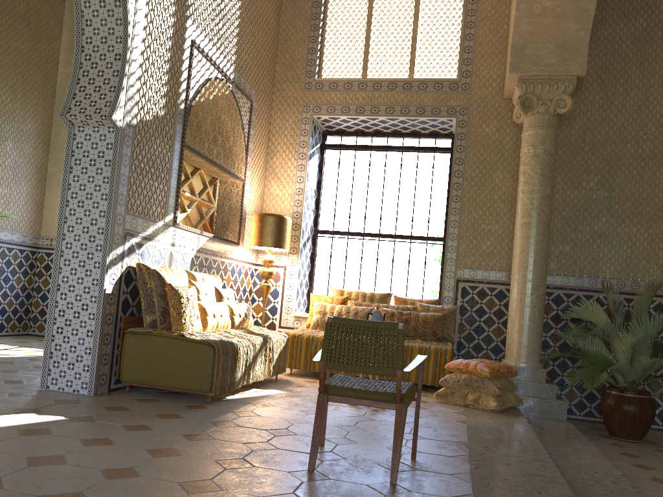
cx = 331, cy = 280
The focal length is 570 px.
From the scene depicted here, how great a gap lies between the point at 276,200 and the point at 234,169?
5.36 feet

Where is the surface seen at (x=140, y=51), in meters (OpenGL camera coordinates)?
(-2.31, 2.77, -6.92)

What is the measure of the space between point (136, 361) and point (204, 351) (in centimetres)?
88

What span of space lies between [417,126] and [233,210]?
162 inches

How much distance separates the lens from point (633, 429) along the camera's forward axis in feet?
27.7

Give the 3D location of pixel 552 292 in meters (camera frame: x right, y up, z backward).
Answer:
(3.95, -0.21, -10.24)

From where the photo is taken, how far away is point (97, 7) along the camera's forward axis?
6657 mm

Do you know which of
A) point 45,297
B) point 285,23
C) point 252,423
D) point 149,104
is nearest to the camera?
point 252,423

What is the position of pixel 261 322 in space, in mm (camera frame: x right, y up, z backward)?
(-1395, -836, -11384)

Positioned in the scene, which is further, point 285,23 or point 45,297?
point 45,297

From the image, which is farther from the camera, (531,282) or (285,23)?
(285,23)

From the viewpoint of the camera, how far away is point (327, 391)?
4648 millimetres

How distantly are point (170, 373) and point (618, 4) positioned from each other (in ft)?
32.6

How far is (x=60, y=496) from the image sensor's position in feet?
11.4

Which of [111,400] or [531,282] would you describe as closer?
[111,400]

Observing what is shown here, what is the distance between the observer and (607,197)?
10140 millimetres

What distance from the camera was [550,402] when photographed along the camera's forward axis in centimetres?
895

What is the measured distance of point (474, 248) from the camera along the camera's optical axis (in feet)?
34.7

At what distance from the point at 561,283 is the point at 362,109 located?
4.96 meters

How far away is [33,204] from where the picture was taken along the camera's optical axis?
12329 mm

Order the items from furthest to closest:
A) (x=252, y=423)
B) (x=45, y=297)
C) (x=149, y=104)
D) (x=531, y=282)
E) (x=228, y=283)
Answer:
(x=45, y=297), (x=228, y=283), (x=531, y=282), (x=149, y=104), (x=252, y=423)

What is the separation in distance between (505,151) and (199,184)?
556cm

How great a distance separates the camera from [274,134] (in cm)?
1155
